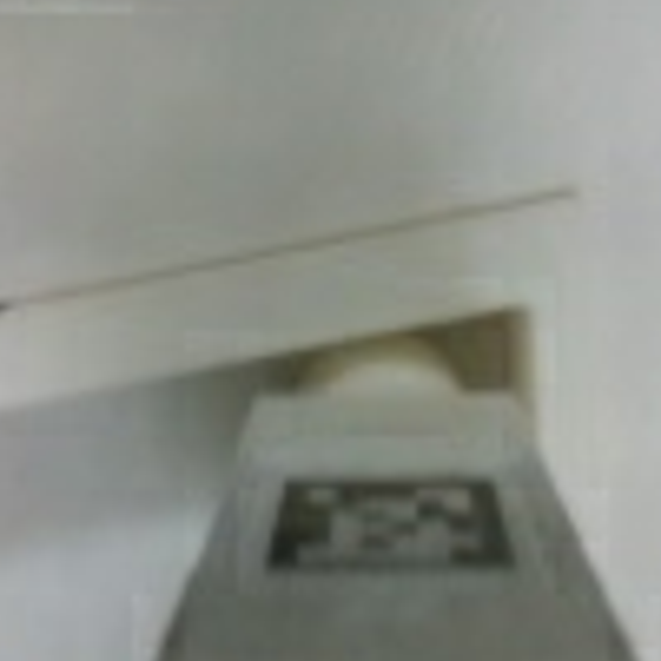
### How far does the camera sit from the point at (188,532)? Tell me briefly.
5.9 inches.

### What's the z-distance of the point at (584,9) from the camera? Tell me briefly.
Looks like 4.6 inches.

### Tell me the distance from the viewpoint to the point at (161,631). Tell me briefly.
Roughly 5.9 inches.

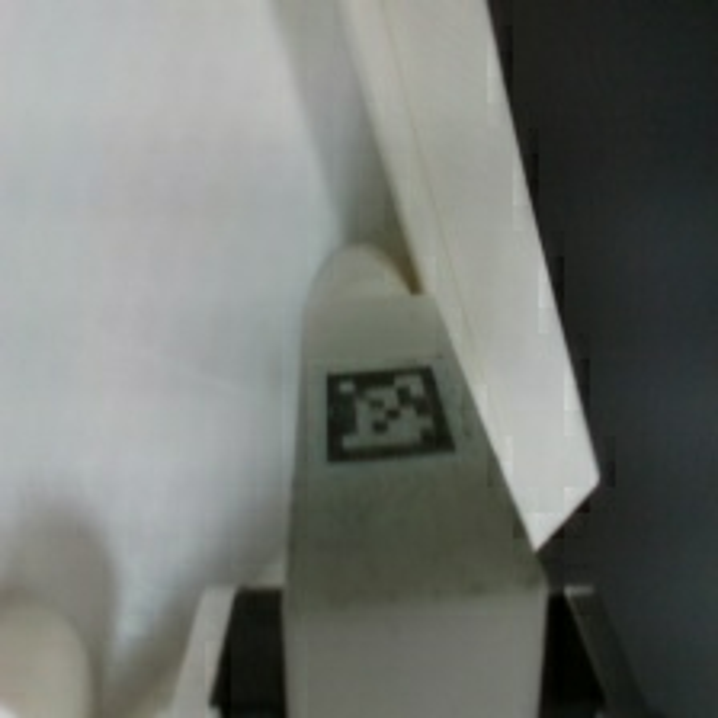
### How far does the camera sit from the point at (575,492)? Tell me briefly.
5.2 inches.

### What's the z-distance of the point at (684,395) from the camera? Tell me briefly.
Looks like 6.5 inches.

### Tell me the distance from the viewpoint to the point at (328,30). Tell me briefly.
Roughly 5.2 inches.

